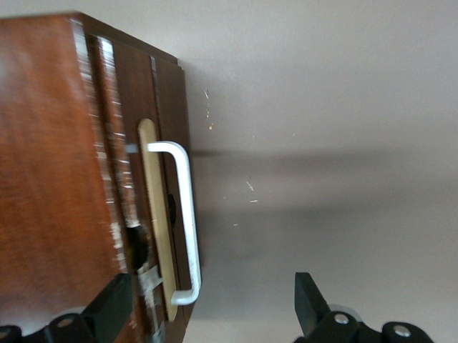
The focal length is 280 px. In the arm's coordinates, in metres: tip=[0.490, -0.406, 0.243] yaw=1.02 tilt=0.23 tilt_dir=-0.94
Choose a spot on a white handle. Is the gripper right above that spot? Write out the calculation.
White handle: pixel (185, 221)
Going straight down, the gripper lands at: (239, 166)
Error right in the picture ≈ -0.039 m
Error up in the picture ≈ -0.007 m
Picture right, in the arm's axes = (cos(yaw), sin(yaw)) = (cos(1.02), sin(1.02)) = (0.523, 0.852)
Picture up, in the arm's axes = (-sin(yaw), cos(yaw)) = (-0.852, 0.523)
Move = error right * picture right + error up * picture up = -0.039 * (0.523, 0.852) + (-0.007) * (-0.852, 0.523) = (-0.014, -0.037) m
New position = tip + move = (0.490, -0.406) + (-0.014, -0.037) = (0.476, -0.443) m
Length of the move = sqrt((-0.014)^2 + (-0.037)^2) = 0.040 m
Lined up (within 0.02 m)? 0.040 >= 0.02, so no
